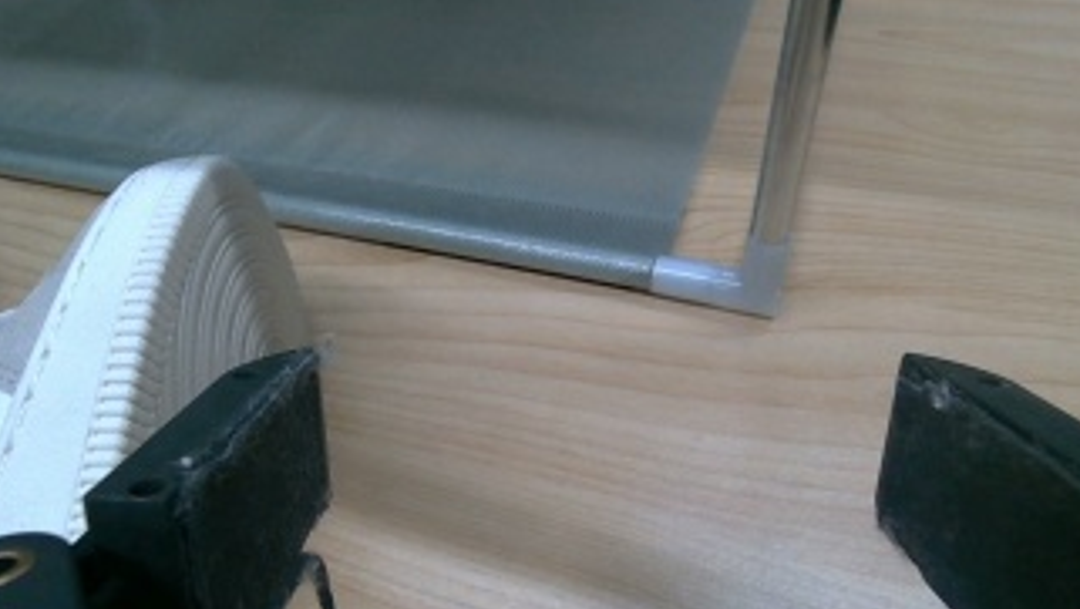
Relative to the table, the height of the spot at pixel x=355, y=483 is 0.0 centimetres.
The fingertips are 6.3 centimetres off the table.
